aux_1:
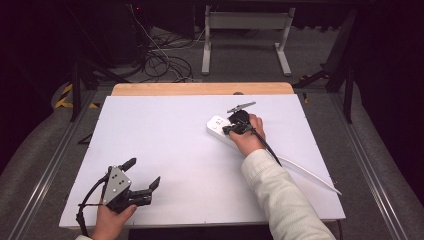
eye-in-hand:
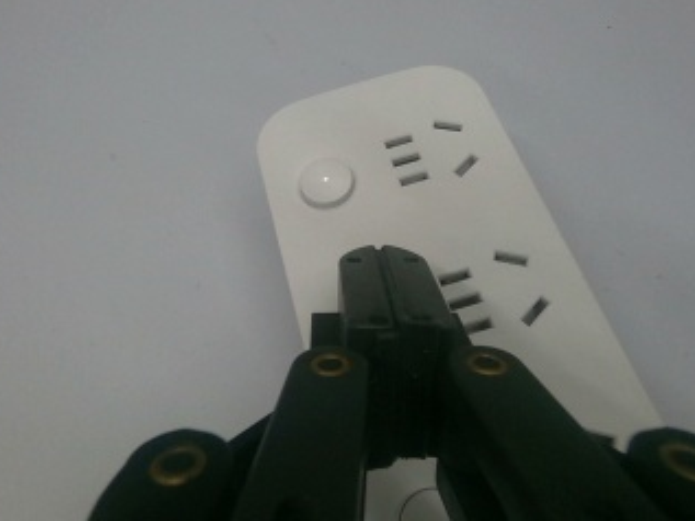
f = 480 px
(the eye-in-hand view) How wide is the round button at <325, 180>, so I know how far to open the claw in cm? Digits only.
1.4
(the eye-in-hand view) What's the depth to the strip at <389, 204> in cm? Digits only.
12.2
